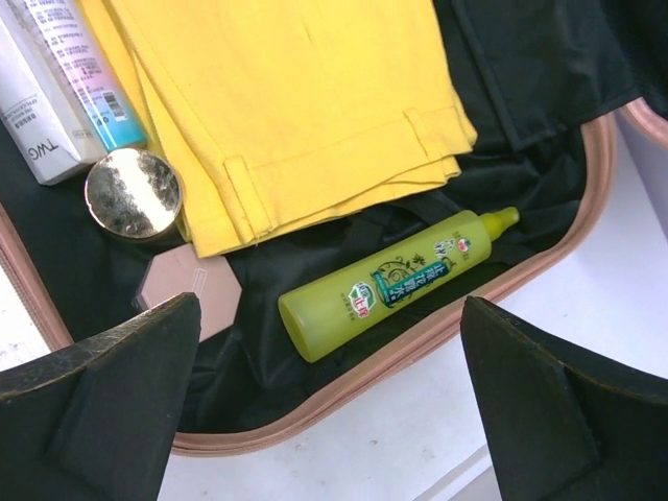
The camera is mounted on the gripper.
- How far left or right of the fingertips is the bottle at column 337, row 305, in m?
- 0.002 meters to the right
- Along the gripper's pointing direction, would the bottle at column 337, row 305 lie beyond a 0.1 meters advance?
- nope
